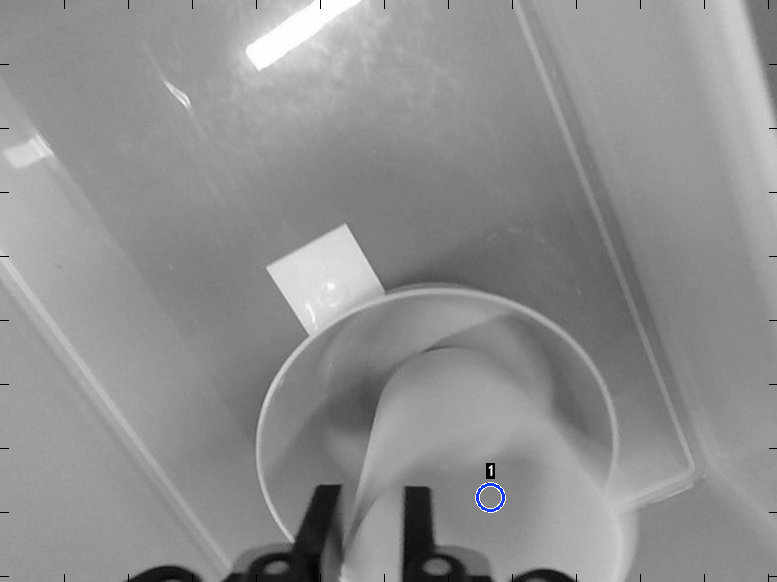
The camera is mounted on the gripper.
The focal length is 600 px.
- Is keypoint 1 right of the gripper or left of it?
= right
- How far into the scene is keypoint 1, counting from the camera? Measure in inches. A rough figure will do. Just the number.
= 6
